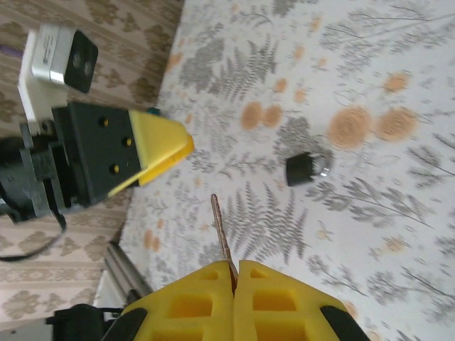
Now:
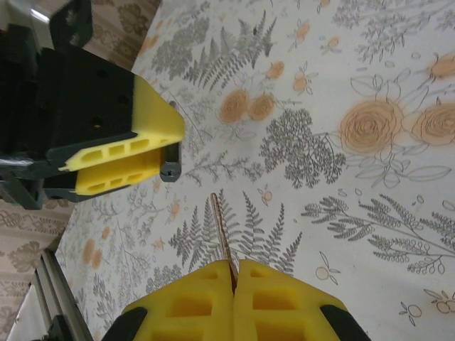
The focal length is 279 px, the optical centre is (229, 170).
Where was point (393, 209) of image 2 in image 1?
[364, 187]
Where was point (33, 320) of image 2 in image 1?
[111, 296]
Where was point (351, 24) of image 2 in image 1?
[333, 48]
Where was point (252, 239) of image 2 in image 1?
[273, 217]
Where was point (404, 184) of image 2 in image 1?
[370, 169]
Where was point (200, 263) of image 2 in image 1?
[237, 238]
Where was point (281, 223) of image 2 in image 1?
[291, 203]
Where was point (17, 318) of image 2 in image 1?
[97, 296]
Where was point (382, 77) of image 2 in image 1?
[355, 91]
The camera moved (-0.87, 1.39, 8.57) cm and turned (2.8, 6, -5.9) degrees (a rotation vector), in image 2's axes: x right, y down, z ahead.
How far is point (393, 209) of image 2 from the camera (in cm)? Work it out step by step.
In image 1: (364, 187)
Lens distortion: small
With the camera's turn undone = (364, 187) rotated by (-2.8, -6, 5.9) degrees = (327, 212)
Disparity in x = 327 − 393 = -66 px
Pixels from centre = 327 − 229 = 98 px
Depth = (focal length × move right − pixels from centre × move ahead) ÷ disparity = (279 × (-0.87) − 98 × 8.57) ÷ (-66) = (-242.73 − 839.86) ÷ (-66) = -1082.59 ÷ (-66) = 16.4 cm
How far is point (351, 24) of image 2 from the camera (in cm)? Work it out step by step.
In image 1: (333, 48)
Lens distortion: small
With the camera's turn undone = (333, 48) rotated by (-2.8, -6, 5.9) degrees = (310, 77)
Disparity in y = 77 − 24 = 53 px
Pixels from centre = 77 − 170 = -93 px
Depth = (focal length × move down − pixels from centre × move ahead) ÷ disparity = (279 × 1.39 − (-93) × 8.57) ÷ 53 = (387.81 − (-797.01)) ÷ 53 = 1184.82 ÷ 53 = 22.4 cm
